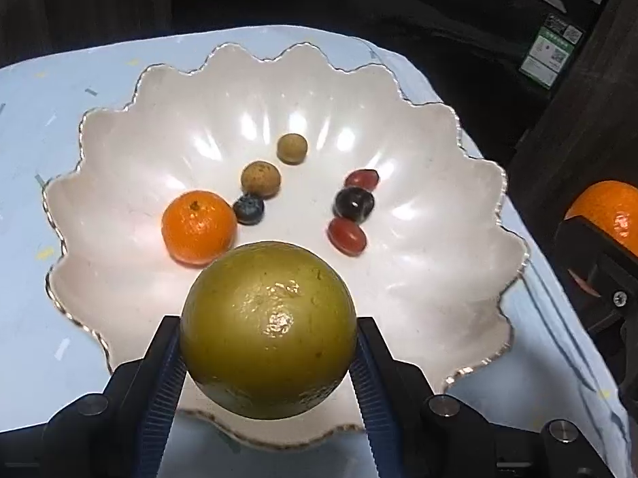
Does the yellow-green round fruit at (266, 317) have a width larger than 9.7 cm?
no
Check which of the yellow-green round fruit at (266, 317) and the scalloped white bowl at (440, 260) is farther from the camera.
scalloped white bowl
